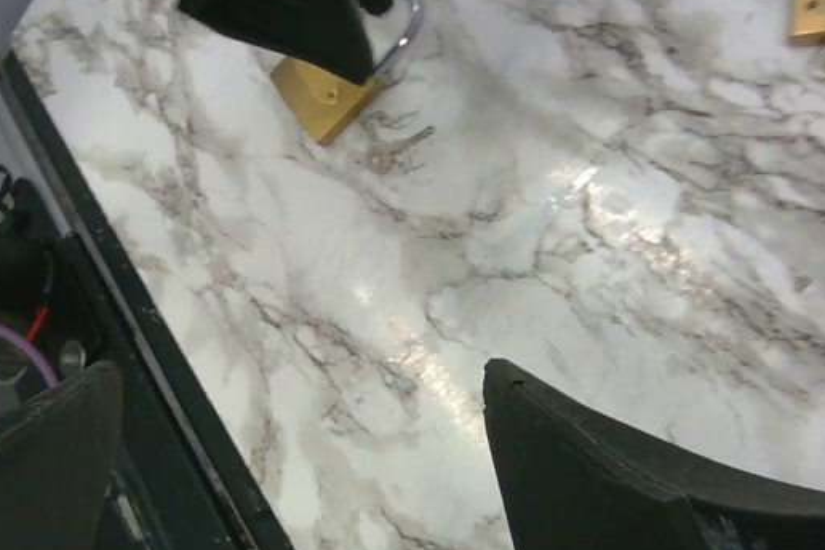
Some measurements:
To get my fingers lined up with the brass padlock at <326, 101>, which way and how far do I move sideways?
right 9 mm

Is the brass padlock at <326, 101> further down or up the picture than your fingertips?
up

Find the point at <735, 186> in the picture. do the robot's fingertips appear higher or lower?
lower

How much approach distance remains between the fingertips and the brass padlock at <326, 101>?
243 mm

